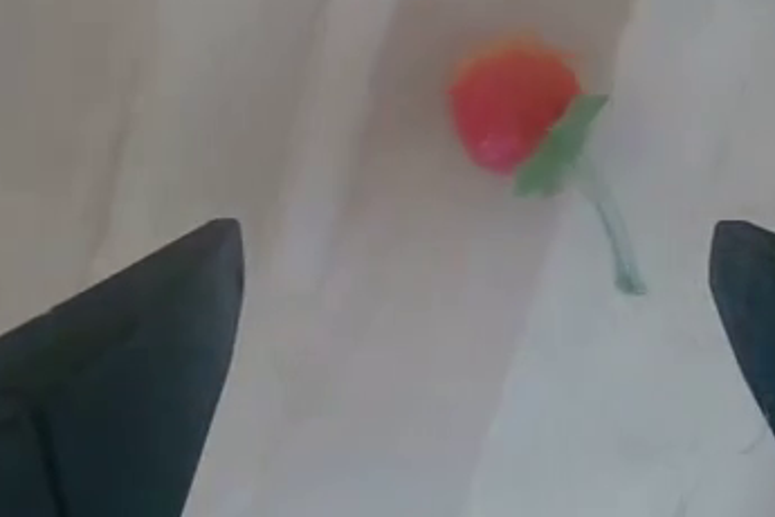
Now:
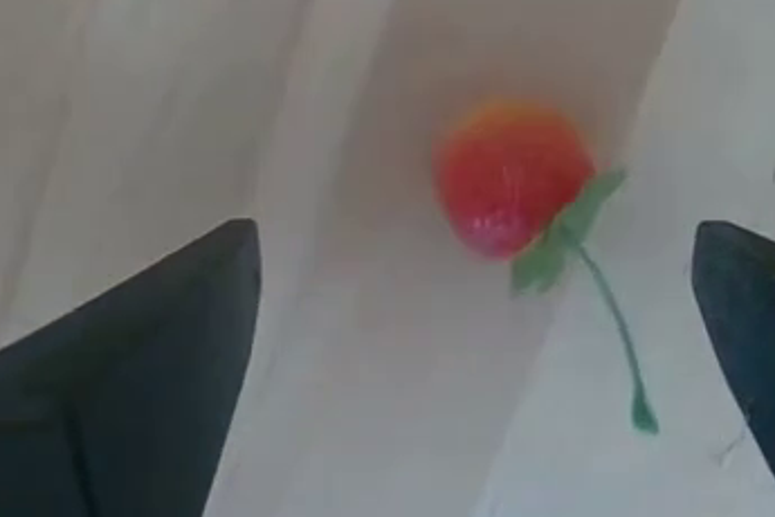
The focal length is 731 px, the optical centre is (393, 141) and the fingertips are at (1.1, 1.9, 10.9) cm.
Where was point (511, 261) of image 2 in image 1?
[513, 174]
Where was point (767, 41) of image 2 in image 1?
out of view
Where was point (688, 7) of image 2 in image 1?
out of view
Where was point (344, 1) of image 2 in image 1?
out of view
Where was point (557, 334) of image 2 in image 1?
[558, 240]
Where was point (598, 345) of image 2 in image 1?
[594, 243]
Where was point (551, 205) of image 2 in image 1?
[546, 123]
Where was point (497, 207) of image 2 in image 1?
[500, 128]
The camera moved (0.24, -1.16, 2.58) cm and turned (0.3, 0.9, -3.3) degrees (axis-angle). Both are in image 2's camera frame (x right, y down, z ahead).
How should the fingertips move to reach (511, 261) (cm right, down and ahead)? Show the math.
In image 1: (513, 174)
Lens distortion: small
Without the rotation = (513, 174) rotated by (-0.3, -0.9, 3.3) degrees = (499, 184)
Parallax in y = 184 - 261 = -77 px
Pixels from centre = 184 - 141 = 43 px
Depth = (focal length × move down - pixels from centre × move ahead) / parallax = (731 × (-1.16) - 43 × 2.58) / (-77) = (-847.96 - 110.94) / (-77) = -958.9 / (-77) = 12.5 cm
Right of the camera = (x - centre x) × depth / focal length = (511 - 393) × 12.5 / 731 = 2.0 cm
Down from the camera = (y - centre y) × depth / focal length = (261 - 141) × 12.5 / 731 = 2.1 cm
Offset = (right, down, depth) - fingertips = (2.0, 2.1, 12.5) - (1.1, 1.9, 10.9) = (0.9, 0.2, 1.6) cm
Is that point where the fingertips would close? maybe
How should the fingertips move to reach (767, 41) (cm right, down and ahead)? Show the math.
In image 1: out of view, so can't triangulate
Depth ≈ 13.2 cm
Right of the camera = (x - centre x) × depth / focal length = (767 - 393) × 13.2 / 731 = 6.8 cm
Down from the camera = (y - centre y) × depth / focal length = (41 - 141) × 13.2 / 731 = -1.8 cm
Offset = (right, down, depth) - fingertips = (6.8, -1.8, 13.2) - (1.1, 1.9, 10.9) = (5.7, -3.7, 2.3) cm
Is that point where the fingertips would close? no
